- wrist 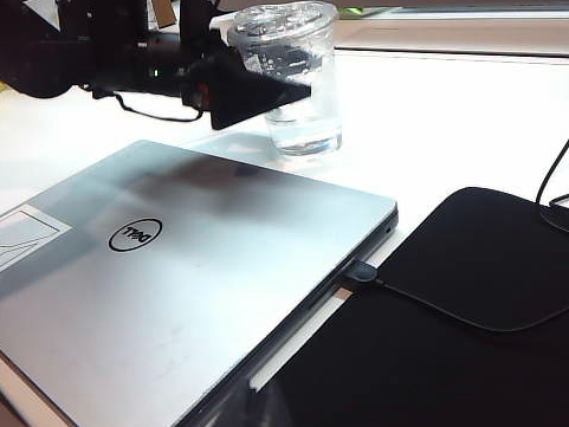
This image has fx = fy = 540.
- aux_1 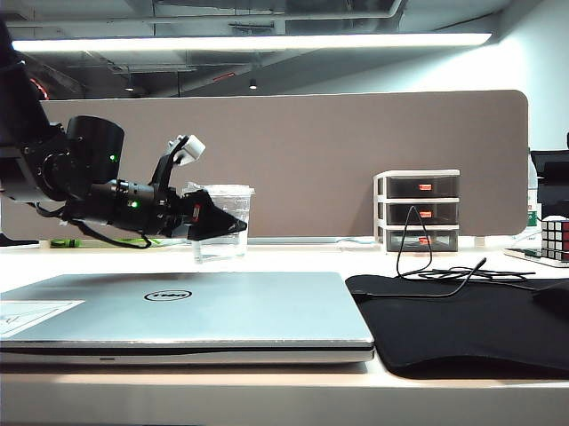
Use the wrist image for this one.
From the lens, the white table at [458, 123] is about 47.8 cm away.
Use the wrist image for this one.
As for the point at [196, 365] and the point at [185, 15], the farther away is the point at [185, 15].
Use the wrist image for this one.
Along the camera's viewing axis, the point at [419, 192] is 40.1 cm out.
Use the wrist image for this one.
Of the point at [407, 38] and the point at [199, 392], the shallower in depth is the point at [199, 392].
